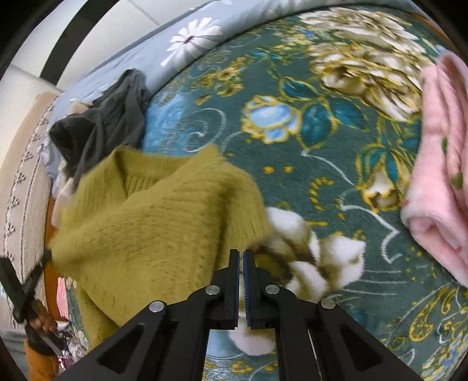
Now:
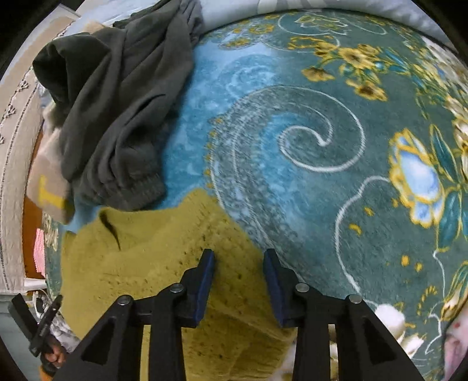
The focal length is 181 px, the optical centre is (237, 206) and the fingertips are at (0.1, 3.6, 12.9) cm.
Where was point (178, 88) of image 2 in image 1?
[137, 138]
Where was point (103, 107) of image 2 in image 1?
[98, 158]
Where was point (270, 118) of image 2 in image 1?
[179, 136]
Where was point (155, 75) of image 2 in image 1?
[125, 134]
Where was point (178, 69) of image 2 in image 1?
[135, 127]
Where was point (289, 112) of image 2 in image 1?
[187, 128]
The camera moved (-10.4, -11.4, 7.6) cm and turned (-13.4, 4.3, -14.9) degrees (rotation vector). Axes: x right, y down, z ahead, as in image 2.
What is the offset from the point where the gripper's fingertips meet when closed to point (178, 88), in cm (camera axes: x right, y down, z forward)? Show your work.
In image 1: (137, 138)
Lens distortion: too large to triangulate
Depth by eye ≈ 17.0 cm
Right of the camera ≈ -6.9 cm
Down from the camera ≈ -13.8 cm
From the fingertips = (right, down, depth) - fingertips = (-6.9, -13.8, 17.0) - (0.1, 3.6, 12.9) = (-7.0, -17.4, 4.1) cm
Between the fingers? no
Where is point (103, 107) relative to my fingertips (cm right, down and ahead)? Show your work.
In image 1: (98, 158)
Lens distortion: too large to triangulate
Depth by eye ≈ 14.3 cm
Right of the camera ≈ -15.6 cm
Down from the camera ≈ -11.5 cm
From the fingertips = (right, down, depth) - fingertips = (-15.6, -11.5, 14.3) - (0.1, 3.6, 12.9) = (-15.7, -15.1, 1.4) cm
Between the fingers? no
